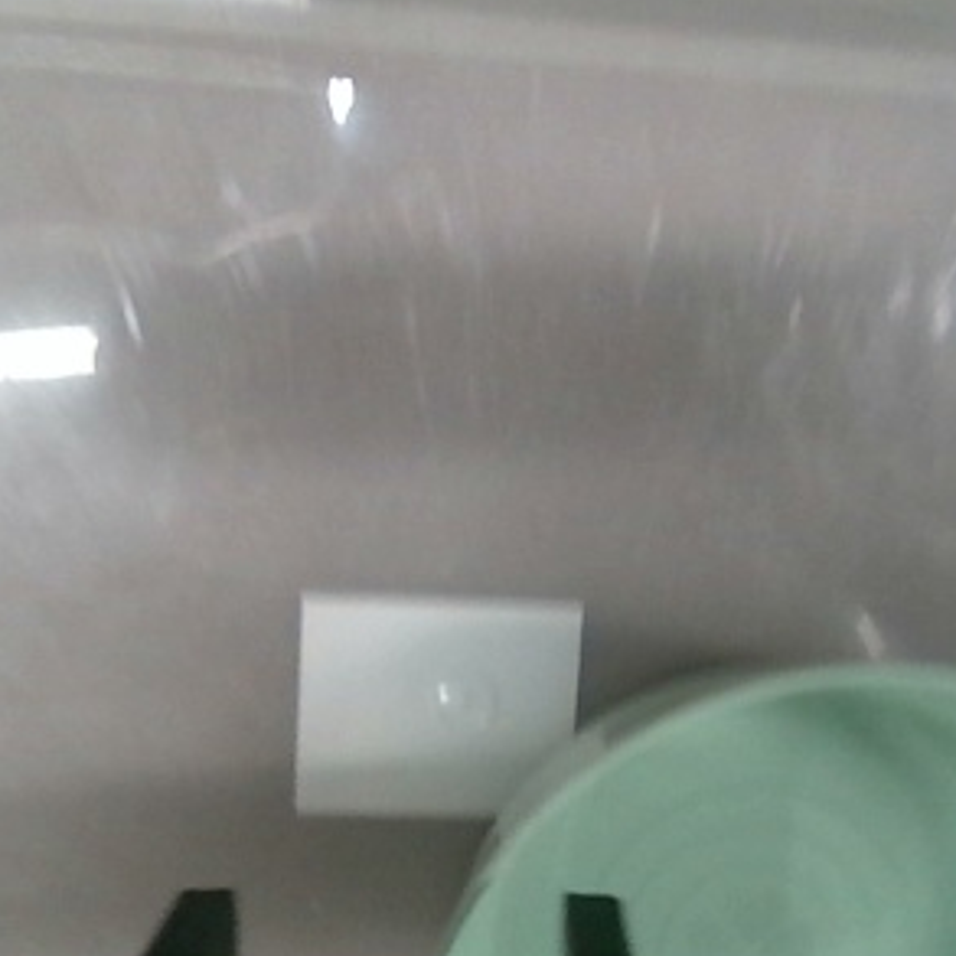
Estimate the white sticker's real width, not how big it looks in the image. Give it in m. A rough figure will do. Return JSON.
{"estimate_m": 0.05}
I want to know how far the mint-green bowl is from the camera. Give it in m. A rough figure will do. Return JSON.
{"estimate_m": 0.22}
